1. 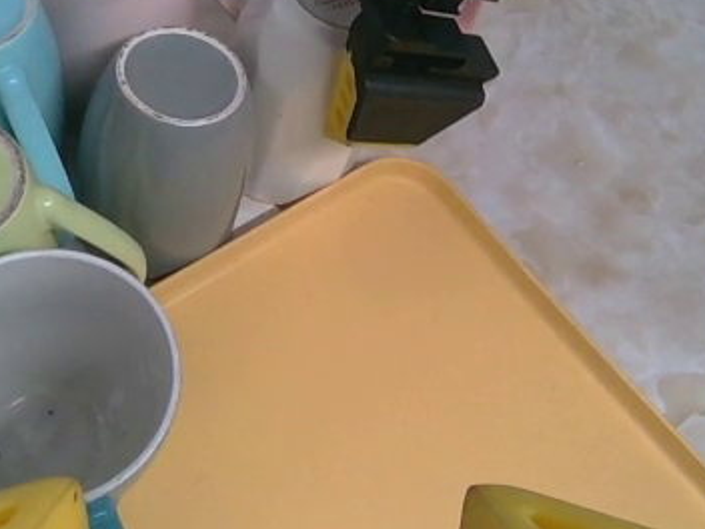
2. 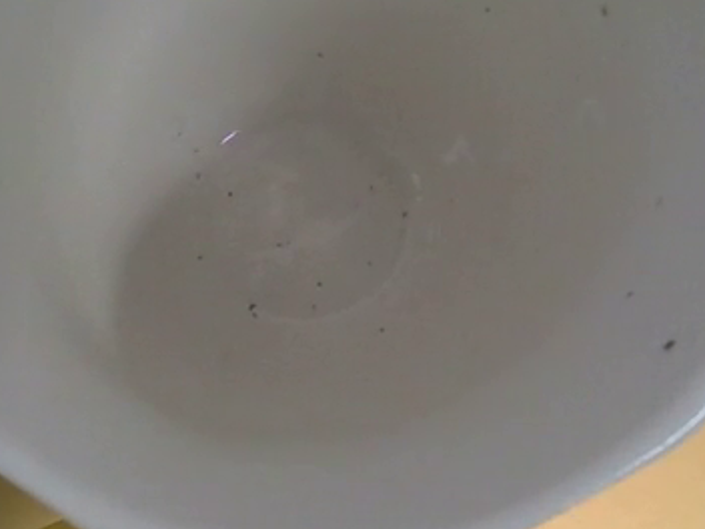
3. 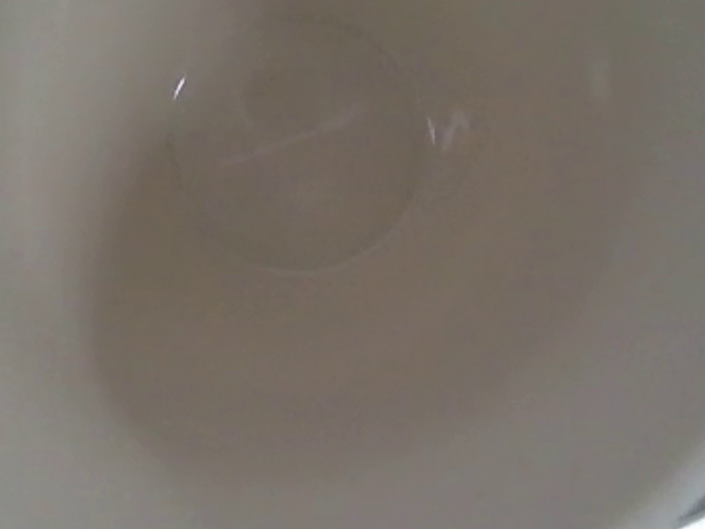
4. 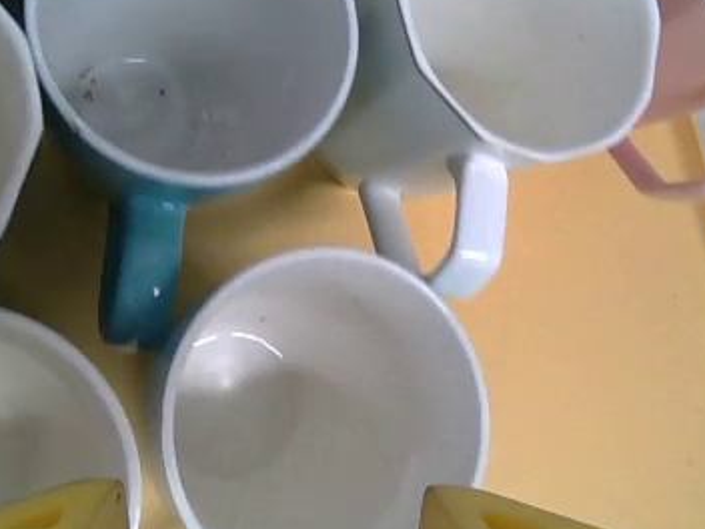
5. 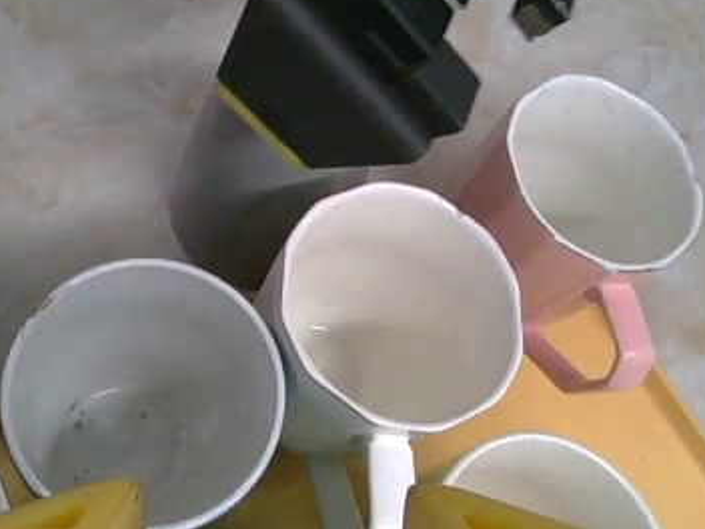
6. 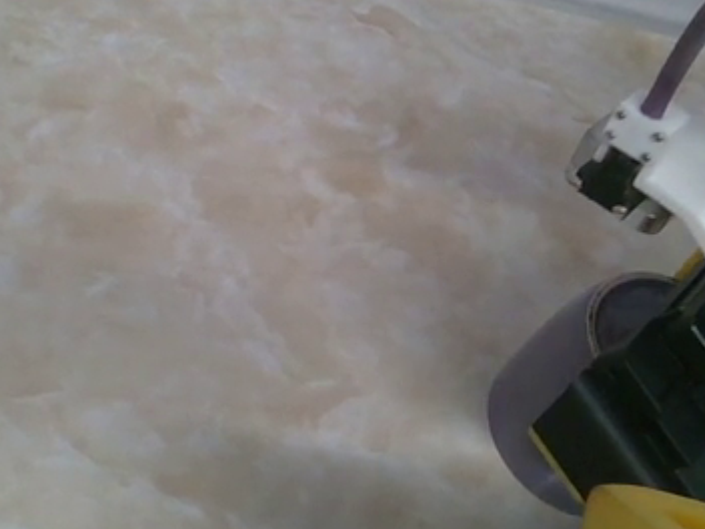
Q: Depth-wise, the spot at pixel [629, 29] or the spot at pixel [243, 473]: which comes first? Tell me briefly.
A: The spot at pixel [243, 473] is closer to the camera.
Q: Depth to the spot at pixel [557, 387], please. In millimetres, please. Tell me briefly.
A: The spot at pixel [557, 387] sits about 341 millimetres away.
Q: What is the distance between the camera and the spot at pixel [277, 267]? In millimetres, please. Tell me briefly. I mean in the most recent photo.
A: I'd estimate 409 millimetres.
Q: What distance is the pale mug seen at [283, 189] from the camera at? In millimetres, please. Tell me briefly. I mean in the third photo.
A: Roughly 149 millimetres.
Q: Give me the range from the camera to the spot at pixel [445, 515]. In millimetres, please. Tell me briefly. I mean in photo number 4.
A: 84 millimetres or so.
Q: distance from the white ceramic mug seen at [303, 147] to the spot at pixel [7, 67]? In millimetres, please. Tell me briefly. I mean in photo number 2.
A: 60 millimetres
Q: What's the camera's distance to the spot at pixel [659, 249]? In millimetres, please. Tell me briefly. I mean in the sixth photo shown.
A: It's 484 millimetres away.
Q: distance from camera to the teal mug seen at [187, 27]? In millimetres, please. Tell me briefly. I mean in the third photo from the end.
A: It's about 247 millimetres away.
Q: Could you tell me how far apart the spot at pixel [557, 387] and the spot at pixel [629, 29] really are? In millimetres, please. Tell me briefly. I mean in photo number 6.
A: About 366 millimetres.
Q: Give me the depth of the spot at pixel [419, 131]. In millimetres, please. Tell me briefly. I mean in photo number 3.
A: 149 millimetres.
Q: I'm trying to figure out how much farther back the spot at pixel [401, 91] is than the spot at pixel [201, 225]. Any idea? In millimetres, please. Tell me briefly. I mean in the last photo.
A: Just about 95 millimetres.
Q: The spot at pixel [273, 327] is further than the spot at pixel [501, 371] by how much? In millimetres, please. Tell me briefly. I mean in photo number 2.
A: Depth difference is 42 millimetres.
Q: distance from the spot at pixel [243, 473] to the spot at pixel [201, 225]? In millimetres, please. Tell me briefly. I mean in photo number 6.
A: Somewhere around 134 millimetres.
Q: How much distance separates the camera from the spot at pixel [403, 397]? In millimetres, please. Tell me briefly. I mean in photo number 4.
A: Its depth is about 219 millimetres.
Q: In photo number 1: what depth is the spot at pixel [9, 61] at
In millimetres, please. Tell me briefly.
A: 287 millimetres, roughly.
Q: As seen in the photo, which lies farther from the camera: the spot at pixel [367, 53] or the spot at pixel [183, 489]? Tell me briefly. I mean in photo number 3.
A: The spot at pixel [367, 53] is farther.
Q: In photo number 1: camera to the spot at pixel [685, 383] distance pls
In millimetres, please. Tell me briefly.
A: It's roughly 443 millimetres from the lens.
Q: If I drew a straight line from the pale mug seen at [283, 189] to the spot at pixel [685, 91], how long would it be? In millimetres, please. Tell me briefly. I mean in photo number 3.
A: About 90 millimetres, straight-line.
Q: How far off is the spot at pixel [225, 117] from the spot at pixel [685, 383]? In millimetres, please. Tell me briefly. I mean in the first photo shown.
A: Straight line: 293 millimetres.
